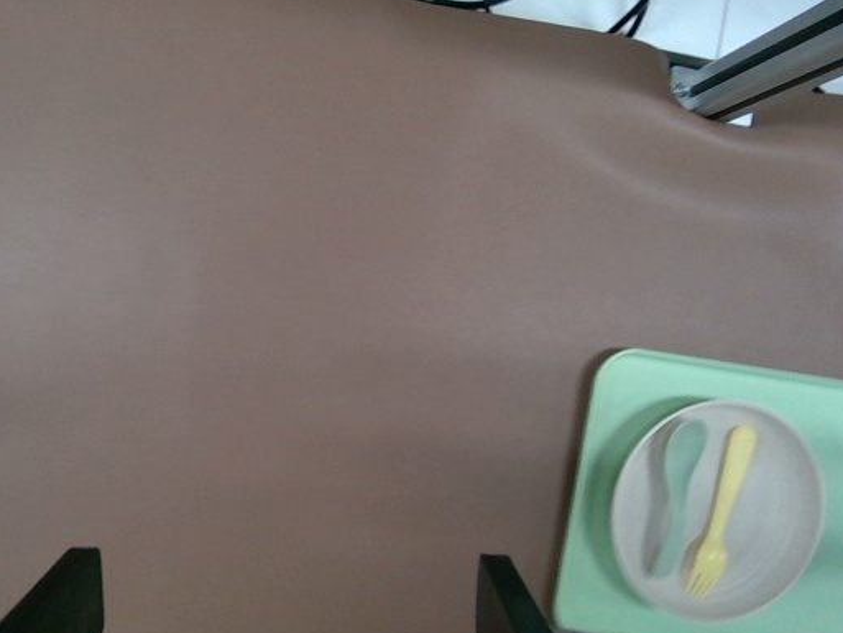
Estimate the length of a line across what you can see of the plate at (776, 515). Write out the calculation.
Actual size ≈ 19.3 cm
Edges: (718, 401), (718, 619)
Size in the image = 619 − 401 = 218 px
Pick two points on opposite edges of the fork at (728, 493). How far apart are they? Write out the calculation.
Actual size ≈ 16.0 cm
Edges: (700, 597), (747, 425)
Size in the image = √((747 − 700)² + (597 − 425)²) = 178 px
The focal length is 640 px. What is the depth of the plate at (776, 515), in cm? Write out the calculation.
Depth = focal length × actual size ÷ size in the image = 640 × 19.3 ÷ 218 = 56.7 cm
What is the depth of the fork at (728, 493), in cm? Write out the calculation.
Depth = focal length × actual size ÷ size in the image = 640 × 16.0 ÷ 178 = 57.5 cm
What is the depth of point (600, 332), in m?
0.557
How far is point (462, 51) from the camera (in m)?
0.531
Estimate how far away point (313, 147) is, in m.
0.523
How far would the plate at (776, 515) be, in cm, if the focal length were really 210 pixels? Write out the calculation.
Depth = focal length × actual size ÷ size in the image = 210 × 19.3 ÷ 218 = 18.6 cm
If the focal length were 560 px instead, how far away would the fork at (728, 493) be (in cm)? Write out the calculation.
Depth = focal length × actual size ÷ size in the image = 560 × 16.0 ÷ 178 = 50.3 cm
